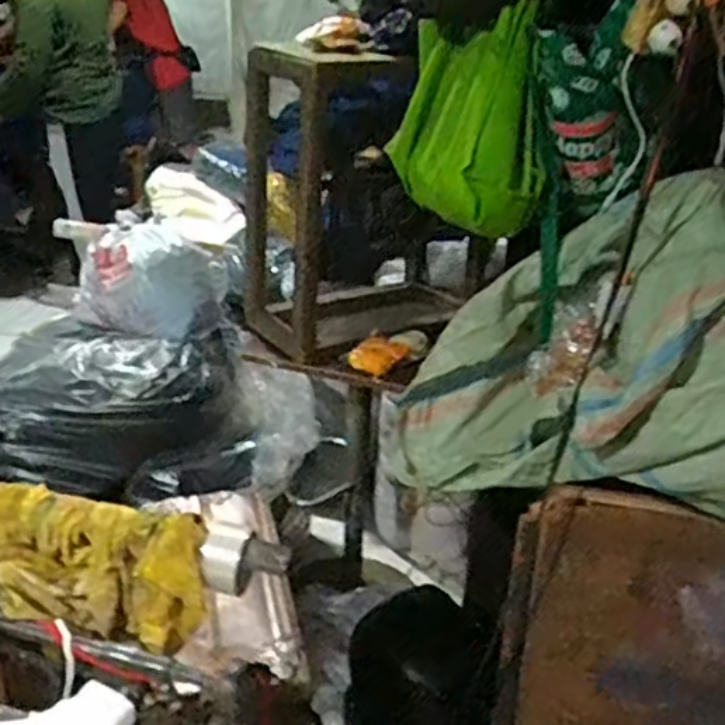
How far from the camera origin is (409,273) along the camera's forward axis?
1.97m

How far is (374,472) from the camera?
2.26 m

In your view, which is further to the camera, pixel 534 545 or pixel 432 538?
pixel 432 538

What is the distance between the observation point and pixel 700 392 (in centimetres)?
101.3

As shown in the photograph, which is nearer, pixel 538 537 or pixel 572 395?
pixel 572 395

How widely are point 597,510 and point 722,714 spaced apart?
1.392 feet

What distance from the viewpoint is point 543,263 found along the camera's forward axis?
1203mm

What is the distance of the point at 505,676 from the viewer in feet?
4.58

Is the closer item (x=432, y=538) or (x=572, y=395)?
(x=572, y=395)

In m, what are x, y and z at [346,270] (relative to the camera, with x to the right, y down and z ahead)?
(-0.041, -0.231, 2.037)

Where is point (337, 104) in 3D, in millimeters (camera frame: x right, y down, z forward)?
(-51, -536, 1690)

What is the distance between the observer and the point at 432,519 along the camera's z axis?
2141 millimetres

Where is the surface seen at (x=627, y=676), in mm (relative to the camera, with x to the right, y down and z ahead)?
(432, 512, 1332)

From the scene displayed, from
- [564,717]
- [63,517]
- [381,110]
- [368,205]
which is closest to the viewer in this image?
[63,517]

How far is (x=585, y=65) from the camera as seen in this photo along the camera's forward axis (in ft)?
3.42

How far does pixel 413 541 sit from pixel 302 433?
530 millimetres

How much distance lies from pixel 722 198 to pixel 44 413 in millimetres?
1257

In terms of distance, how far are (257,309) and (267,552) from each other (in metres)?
0.79

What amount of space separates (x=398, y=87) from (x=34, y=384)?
2.964 ft

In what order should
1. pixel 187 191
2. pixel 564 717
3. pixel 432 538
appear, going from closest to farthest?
1. pixel 564 717
2. pixel 432 538
3. pixel 187 191

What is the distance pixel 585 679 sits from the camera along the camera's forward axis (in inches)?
53.23

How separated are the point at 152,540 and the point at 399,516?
1.31 meters

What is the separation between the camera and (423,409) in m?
1.34
